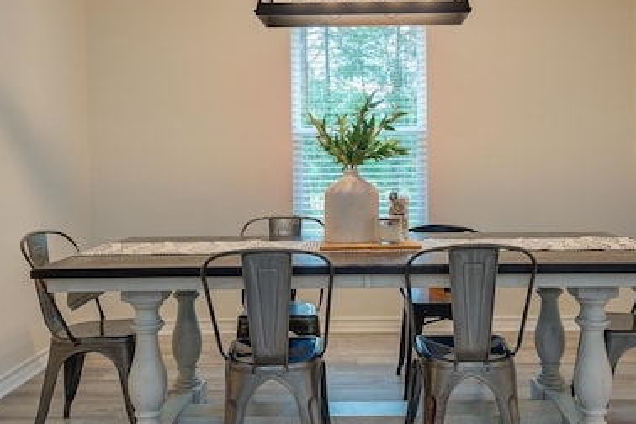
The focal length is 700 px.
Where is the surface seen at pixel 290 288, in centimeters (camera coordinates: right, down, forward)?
(-10, 27, 251)

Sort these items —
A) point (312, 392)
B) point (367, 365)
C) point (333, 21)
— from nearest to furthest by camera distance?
1. point (312, 392)
2. point (333, 21)
3. point (367, 365)

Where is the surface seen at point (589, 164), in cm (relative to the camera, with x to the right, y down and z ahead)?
(186, -33, 467)

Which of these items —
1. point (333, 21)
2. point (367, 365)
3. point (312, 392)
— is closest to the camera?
point (312, 392)

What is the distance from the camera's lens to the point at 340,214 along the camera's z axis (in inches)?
125

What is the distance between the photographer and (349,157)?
10.3ft

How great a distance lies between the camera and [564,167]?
4.68 metres

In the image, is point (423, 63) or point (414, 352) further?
point (423, 63)

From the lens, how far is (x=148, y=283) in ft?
8.98

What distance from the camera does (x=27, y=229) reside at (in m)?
4.04

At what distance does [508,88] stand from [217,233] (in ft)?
7.30

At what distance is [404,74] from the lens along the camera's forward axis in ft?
15.5

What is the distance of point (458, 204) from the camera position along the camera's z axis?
4.76 meters

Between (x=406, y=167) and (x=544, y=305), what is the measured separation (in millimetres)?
1762

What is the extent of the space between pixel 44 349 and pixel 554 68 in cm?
372

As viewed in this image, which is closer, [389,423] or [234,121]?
[389,423]

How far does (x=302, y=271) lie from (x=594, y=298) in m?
1.15

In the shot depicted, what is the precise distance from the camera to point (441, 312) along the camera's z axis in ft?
11.7

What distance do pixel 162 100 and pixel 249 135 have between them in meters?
0.65

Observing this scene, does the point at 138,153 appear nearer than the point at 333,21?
No

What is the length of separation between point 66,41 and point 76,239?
130cm

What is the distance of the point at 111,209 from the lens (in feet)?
16.1

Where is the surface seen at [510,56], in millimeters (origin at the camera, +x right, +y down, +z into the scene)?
(1318, -1065, 4660)
